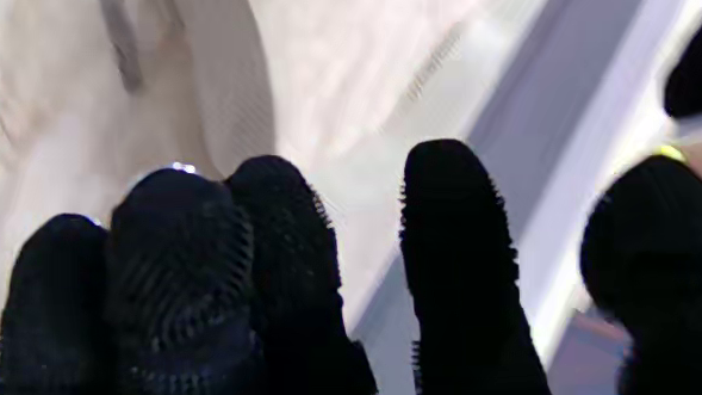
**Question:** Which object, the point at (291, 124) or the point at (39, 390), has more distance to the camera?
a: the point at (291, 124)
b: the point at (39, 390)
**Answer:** a

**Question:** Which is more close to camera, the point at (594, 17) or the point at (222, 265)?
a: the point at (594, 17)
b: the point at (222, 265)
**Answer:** b

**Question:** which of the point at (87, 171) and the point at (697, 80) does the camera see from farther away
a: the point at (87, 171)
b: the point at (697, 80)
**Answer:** a

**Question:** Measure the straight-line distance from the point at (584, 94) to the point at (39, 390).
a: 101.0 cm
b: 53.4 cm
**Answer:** b

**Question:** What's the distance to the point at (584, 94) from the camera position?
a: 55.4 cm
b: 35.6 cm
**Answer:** a

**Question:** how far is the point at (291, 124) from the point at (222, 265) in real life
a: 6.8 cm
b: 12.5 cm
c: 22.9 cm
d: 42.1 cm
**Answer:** c

